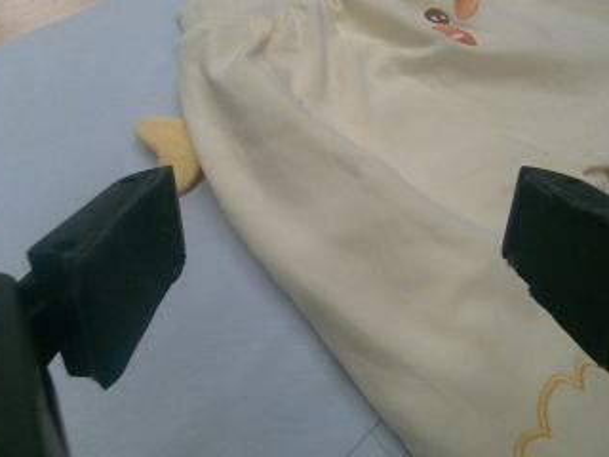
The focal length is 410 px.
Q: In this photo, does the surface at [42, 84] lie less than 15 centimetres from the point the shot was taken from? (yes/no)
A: no
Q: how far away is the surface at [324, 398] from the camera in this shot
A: 16.0 centimetres
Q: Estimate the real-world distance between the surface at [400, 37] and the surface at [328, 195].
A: 13.0 centimetres
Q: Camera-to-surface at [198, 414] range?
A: 15.7 centimetres
